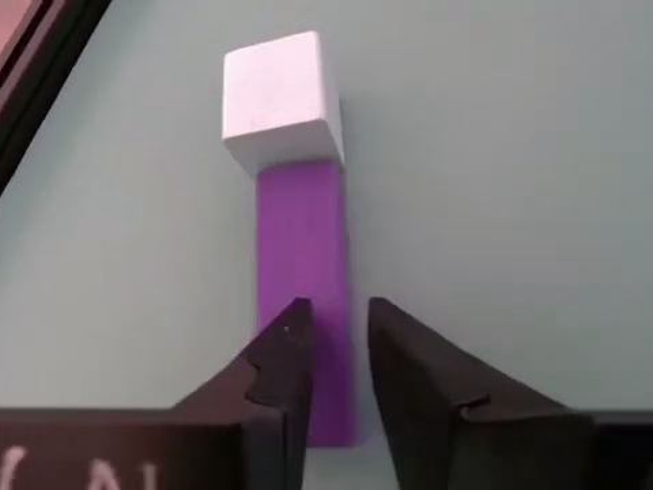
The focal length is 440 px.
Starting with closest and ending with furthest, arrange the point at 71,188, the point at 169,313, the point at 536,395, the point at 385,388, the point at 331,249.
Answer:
the point at 536,395 → the point at 385,388 → the point at 331,249 → the point at 169,313 → the point at 71,188

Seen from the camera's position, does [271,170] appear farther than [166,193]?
No

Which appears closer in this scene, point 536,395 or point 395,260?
point 536,395

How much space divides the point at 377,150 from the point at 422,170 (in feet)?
0.050

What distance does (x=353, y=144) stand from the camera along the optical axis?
0.447 feet

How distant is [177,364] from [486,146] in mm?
108

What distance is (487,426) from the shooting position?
5.4cm

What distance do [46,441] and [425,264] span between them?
0.100 m

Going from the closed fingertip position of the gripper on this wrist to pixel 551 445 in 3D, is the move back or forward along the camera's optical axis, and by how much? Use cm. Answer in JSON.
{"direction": "back", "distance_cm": 6.8}

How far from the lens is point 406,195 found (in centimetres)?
12.7

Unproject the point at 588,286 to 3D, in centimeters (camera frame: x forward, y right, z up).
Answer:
(10.9, 6.3, -1.0)

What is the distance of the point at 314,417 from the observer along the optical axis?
100 millimetres

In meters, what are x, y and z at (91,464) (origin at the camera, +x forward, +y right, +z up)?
(0.034, -0.019, -0.018)

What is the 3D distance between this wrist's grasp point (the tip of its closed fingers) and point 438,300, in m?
0.027

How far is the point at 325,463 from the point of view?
109mm

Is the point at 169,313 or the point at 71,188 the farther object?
the point at 71,188

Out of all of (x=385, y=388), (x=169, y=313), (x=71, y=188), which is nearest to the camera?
(x=385, y=388)

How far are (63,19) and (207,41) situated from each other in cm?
6.7

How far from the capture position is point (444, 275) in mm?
118

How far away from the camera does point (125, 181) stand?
0.152m

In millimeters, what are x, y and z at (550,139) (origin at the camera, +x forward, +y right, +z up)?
(123, 61, 29)

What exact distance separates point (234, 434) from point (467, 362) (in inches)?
1.96

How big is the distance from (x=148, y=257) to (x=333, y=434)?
81 millimetres

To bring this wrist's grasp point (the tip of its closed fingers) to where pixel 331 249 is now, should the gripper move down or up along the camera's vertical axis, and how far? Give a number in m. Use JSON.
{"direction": "up", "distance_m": 0.019}

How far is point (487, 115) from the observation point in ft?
0.425

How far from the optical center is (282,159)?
0.120m

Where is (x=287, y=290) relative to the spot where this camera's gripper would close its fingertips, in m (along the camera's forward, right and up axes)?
(0.000, -0.013, 0.009)
